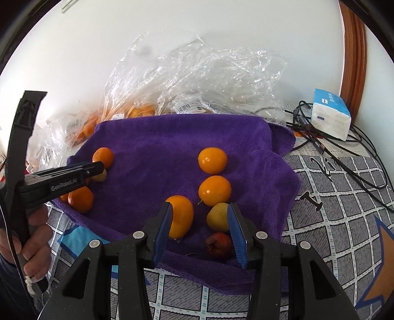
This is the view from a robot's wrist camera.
**Find the depth of the surface at x=119, y=248. Roughly is fine. Tell me briefly.**
The surface at x=119, y=248 sits about 0.06 metres away.

**Is the yellow fruit located at x=218, y=217 or is the surface at x=280, y=130 the farther one from the camera? Tell me briefly.**
The surface at x=280, y=130 is deeper.

**How distant is the elongated orange located at x=180, y=216 from the surface at x=131, y=188? Roughly is fine. Tell me briefly.**
They're about 0.10 metres apart.

